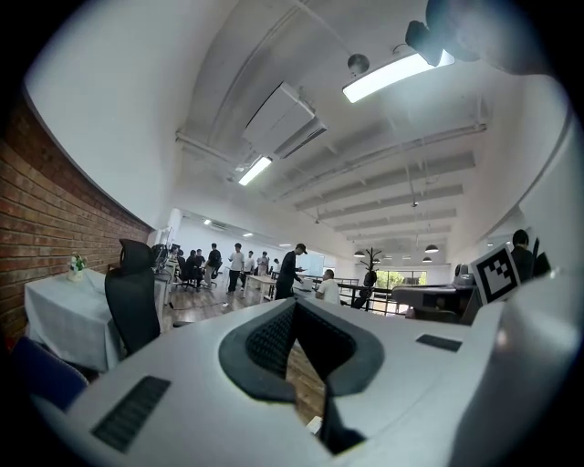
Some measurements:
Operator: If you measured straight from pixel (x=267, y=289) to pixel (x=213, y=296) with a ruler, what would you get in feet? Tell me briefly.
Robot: Around 5.7 feet, point to point.
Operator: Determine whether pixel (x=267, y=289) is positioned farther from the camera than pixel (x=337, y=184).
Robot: yes
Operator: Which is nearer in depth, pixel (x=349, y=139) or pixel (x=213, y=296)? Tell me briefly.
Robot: Pixel (x=349, y=139), it seems.
